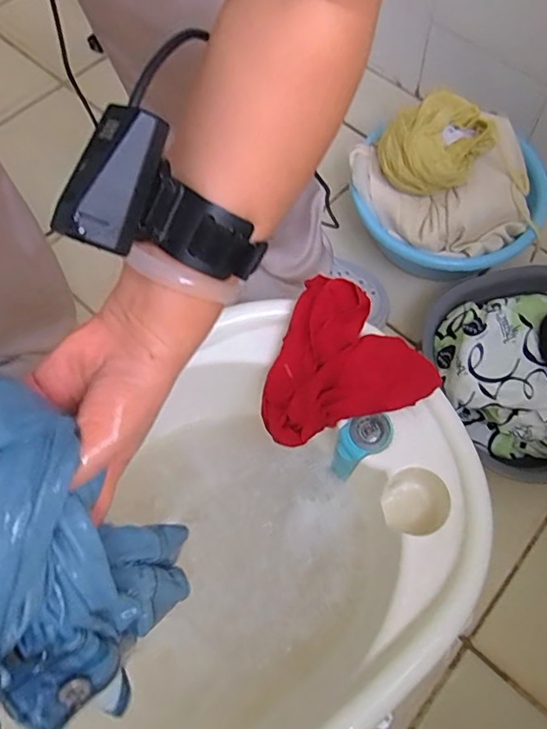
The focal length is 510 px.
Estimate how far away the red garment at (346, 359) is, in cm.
58.4
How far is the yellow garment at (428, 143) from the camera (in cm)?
75.4
